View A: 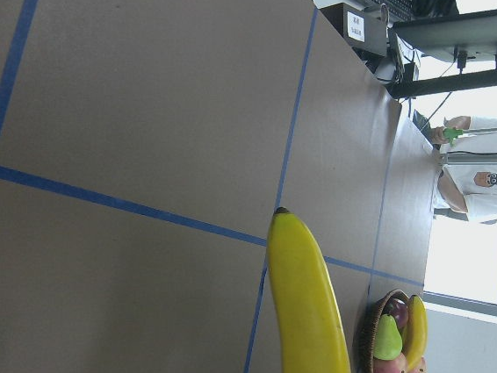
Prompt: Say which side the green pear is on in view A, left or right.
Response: right

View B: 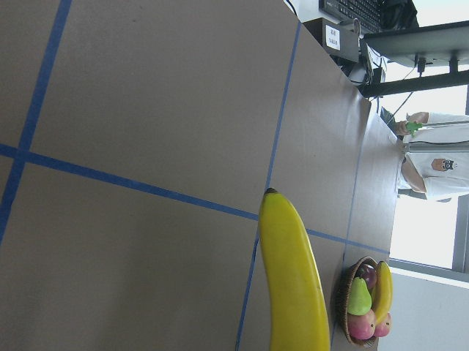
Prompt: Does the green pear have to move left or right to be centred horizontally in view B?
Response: left

